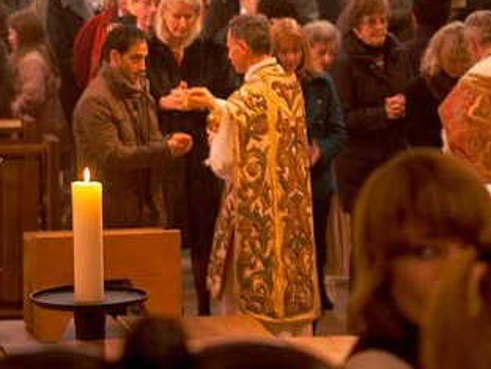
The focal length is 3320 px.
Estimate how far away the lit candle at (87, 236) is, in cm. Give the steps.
Opposite edges: (86, 168), (88, 303)
Actual span ≈ 24.8 cm
Span in pixels = sqrt((88 - 86)^2 + (303 - 168)^2) = 135 px
Distance from the camera = focal length * actual span / span in pixels = 3320 * 24.8 / 135 = 609.9 cm
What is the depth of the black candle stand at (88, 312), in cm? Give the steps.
Opposite edges: (31, 303), (146, 292)
Actual span ≈ 20.8 cm
Span in pixels = sqrt((146 - 31)^2 + (303 - 292)^2) = 116 px
Distance from the camera = focal length * actual span / span in pixels = 3320 * 20.8 / 116 = 595.3 cm
